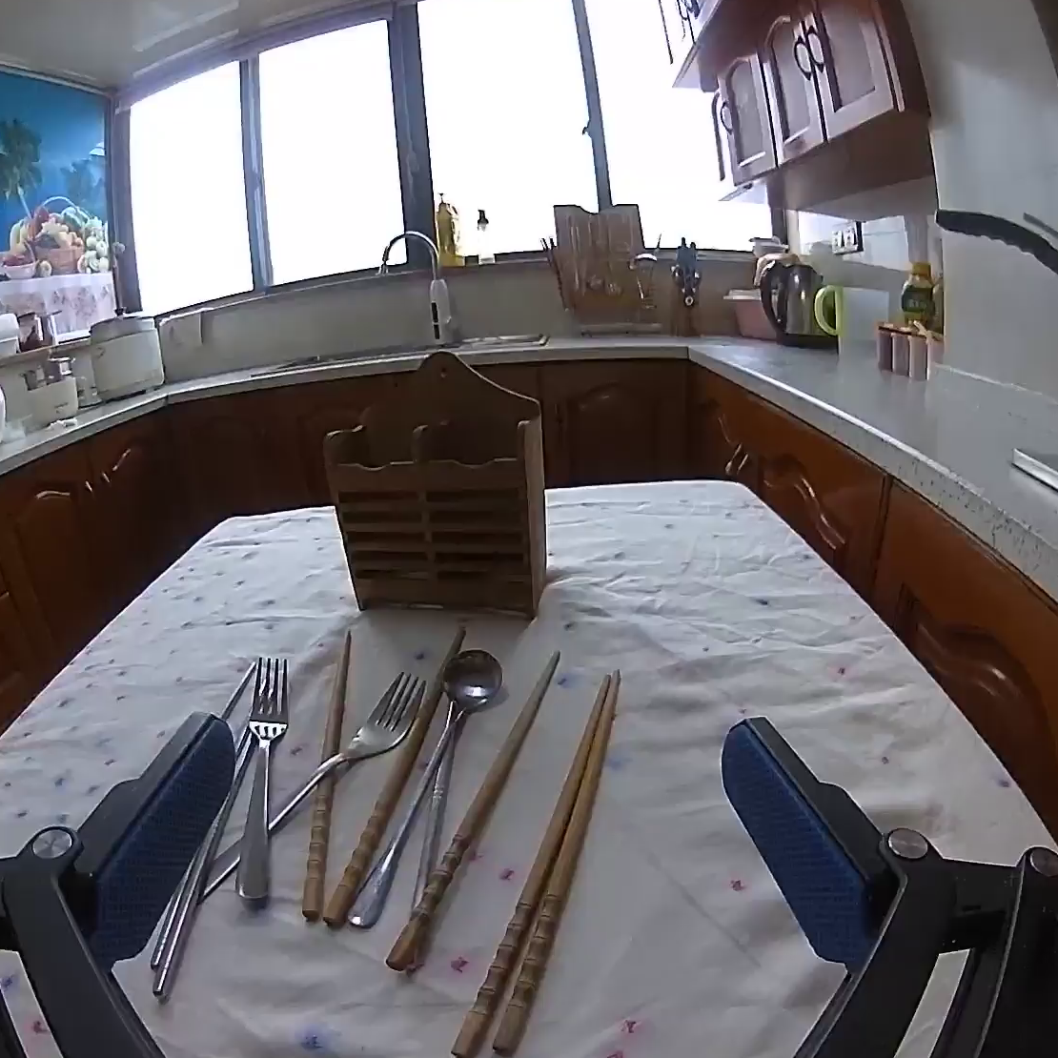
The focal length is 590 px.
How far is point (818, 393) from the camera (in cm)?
63.1
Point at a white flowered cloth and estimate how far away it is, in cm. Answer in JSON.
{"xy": [749, 611], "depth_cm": 38.5}
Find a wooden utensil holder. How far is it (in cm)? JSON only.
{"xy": [439, 516], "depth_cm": 40.6}
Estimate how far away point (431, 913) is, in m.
0.204
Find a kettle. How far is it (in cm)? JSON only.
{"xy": [792, 292], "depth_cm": 125.4}
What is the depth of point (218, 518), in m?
1.640
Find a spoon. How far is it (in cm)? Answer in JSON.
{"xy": [473, 682], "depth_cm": 32.8}
